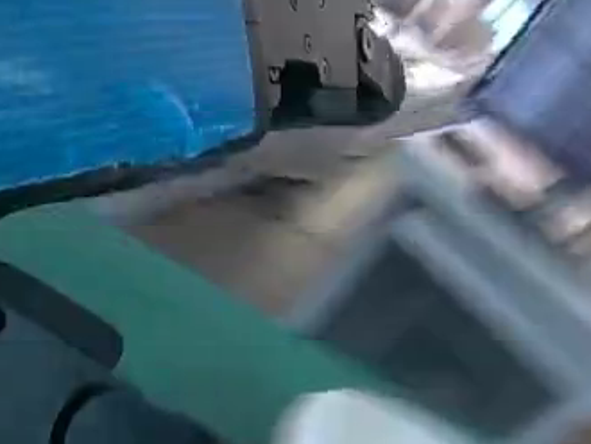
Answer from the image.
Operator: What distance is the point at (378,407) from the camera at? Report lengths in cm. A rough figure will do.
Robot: Approx. 36 cm
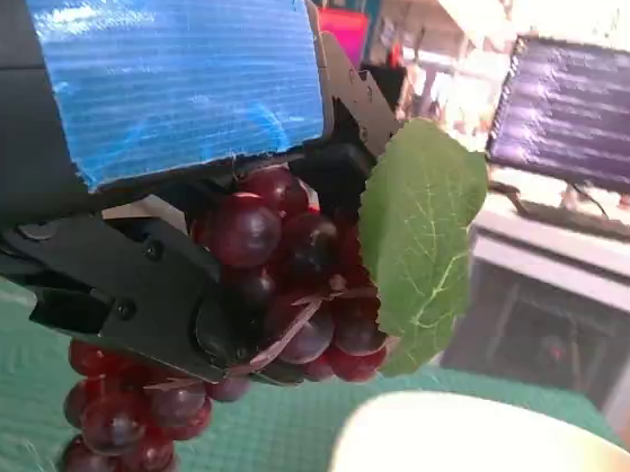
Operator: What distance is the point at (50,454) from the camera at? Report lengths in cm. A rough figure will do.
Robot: Approx. 26 cm
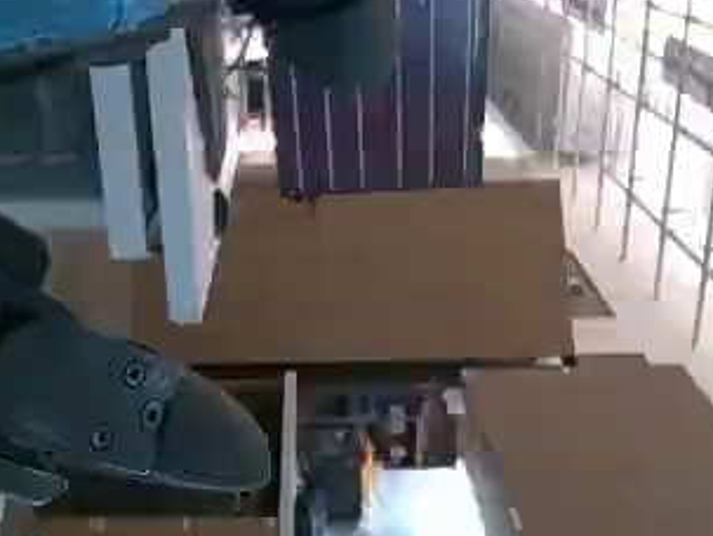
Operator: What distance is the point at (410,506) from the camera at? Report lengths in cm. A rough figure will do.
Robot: Approx. 346 cm
